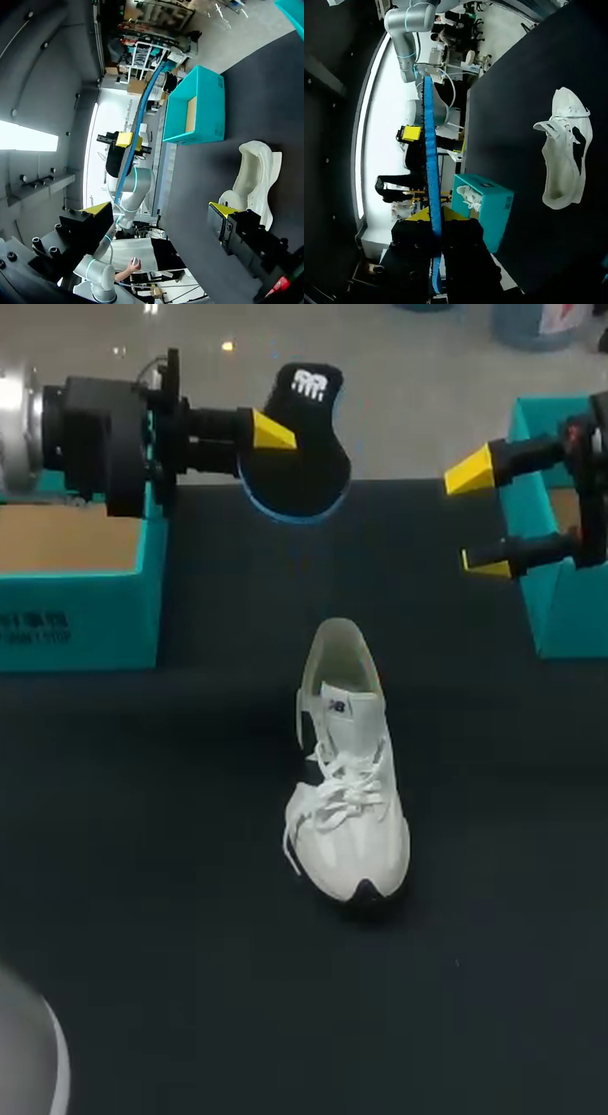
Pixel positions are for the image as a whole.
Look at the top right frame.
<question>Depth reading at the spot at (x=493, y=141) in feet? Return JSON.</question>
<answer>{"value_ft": 2.1}</answer>
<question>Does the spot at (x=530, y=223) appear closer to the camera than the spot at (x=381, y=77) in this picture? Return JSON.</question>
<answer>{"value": true}</answer>
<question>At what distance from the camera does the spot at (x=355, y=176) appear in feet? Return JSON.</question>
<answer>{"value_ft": 7.6}</answer>
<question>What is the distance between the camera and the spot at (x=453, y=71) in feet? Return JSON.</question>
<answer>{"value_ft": 9.2}</answer>
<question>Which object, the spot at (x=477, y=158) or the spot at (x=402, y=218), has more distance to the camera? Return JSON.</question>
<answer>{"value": "spot at (x=402, y=218)"}</answer>
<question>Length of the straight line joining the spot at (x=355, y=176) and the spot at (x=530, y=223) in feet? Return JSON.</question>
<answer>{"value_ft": 10.5}</answer>
